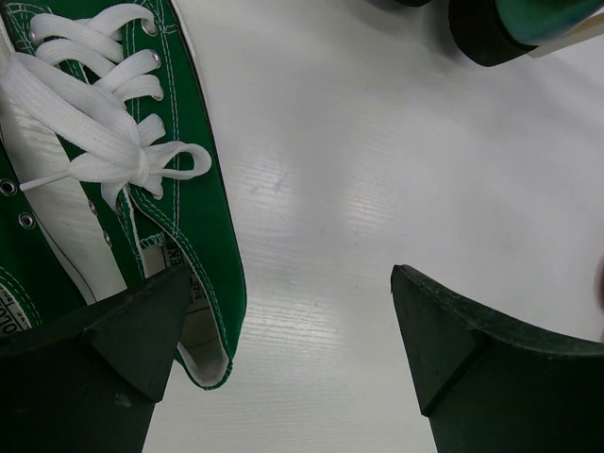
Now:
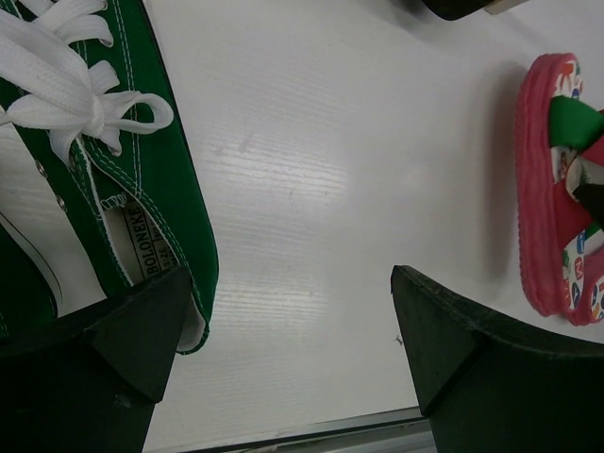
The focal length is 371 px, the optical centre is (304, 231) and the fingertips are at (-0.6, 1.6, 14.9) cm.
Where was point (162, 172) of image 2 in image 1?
[199, 212]
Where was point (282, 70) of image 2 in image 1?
[318, 114]
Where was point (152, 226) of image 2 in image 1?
[186, 263]
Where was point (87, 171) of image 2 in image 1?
[130, 217]
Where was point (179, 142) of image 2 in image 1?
[216, 183]
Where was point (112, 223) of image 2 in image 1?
[150, 260]
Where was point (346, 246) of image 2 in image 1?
[375, 285]
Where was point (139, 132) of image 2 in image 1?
[179, 178]
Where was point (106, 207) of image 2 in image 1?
[145, 245]
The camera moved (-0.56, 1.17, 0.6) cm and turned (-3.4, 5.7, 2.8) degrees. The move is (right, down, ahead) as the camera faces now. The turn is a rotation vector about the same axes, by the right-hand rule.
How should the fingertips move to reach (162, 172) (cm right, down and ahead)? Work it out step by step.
Match in image 1: (199, 212)
Lens distortion: small
With the camera's turn undone = (199, 212) rotated by (3.4, -5.7, -2.8) degrees = (156, 195)
Parallax in y = 195 − 172 = 23 px
Pixels from centre = 195 − 231 = -36 px
Depth = (focal length × move down − pixels from centre × move ahead) ÷ parallax = (371 × 1.17 − (-36) × 0.6) ÷ 23 = (434.07 − (-21.6)) ÷ 23 = 455.67 ÷ 23 = 19.8 cm
Right of the camera = (x − centre x) × depth ÷ focal length = (162 − 304) × 19.8 ÷ 371 = -7.6 cm
Down from the camera = (y − centre y) × depth ÷ focal length = (172 − 231) × 19.8 ÷ 371 = -3.1 cm
From the fingertips = (right, down, depth) − fingertips = (-7.6, -3.1, 19.8) − (-0.6, 1.6, 14.9) = (-7.0, -4.7, 4.9) cm
Would closing now pinch that exact spot? no
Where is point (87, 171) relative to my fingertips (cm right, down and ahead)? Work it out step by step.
Match in image 1: (130, 217)
Lens distortion: small
With the camera's turn undone = (130, 217) rotated by (3.4, -5.7, -2.8) degrees = (81, 203)
Parallax in y = 203 − 171 = 32 px
Pixels from centre = 203 − 231 = -28 px
Depth = (focal length × move down − pixels from centre × move ahead) ÷ parallax = (371 × 1.17 − (-28) × 0.6) ÷ 32 = (434.07 − (-16.8)) ÷ 32 = 450.87 ÷ 32 = 14.1 cm
Right of the camera ≈ -8.4 cm
Down from the camera ≈ -2.3 cm
From the fingertips = (right, down, depth) − fingertips = (-8.4, -2.3, 14.1) − (-0.6, 1.6, 14.9) = (-7.8, -3.9, -0.8) cm
Would closing now pinch that exact spot? no
